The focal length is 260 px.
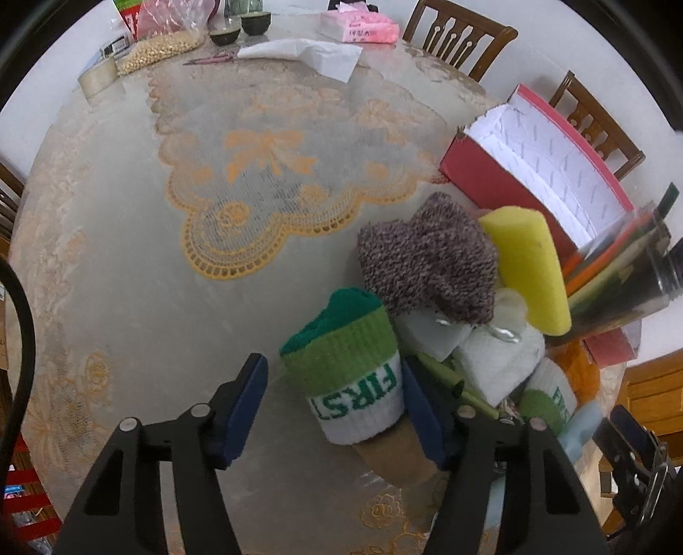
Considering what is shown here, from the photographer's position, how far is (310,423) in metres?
0.126

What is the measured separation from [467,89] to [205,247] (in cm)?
47.8

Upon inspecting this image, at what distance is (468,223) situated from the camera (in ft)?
0.378

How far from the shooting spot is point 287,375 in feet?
0.437

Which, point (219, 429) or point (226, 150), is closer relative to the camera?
point (219, 429)

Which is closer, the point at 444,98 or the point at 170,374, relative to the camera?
the point at 170,374

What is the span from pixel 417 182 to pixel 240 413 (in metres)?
0.200

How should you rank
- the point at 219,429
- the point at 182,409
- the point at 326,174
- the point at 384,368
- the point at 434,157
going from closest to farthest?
1. the point at 219,429
2. the point at 384,368
3. the point at 182,409
4. the point at 326,174
5. the point at 434,157

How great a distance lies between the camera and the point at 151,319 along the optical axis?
13.3cm

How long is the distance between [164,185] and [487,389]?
26.4 cm

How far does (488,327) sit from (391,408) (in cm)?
6.6

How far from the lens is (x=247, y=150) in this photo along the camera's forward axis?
0.185m

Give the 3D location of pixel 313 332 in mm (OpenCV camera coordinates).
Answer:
(-6, 16, 98)

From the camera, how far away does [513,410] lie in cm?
11.1

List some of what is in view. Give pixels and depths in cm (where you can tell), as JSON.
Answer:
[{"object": "yellow foam block", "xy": [529, 269], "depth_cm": 9.7}, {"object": "rolled green-and-white knitted sock", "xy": [354, 371], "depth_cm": 9.3}, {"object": "lace-covered desk", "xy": [127, 264]}]

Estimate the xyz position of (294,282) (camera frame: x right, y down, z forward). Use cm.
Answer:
(-2.1, -0.5, 15.1)

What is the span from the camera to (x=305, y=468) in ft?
0.382

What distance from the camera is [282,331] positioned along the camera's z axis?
0.141 m
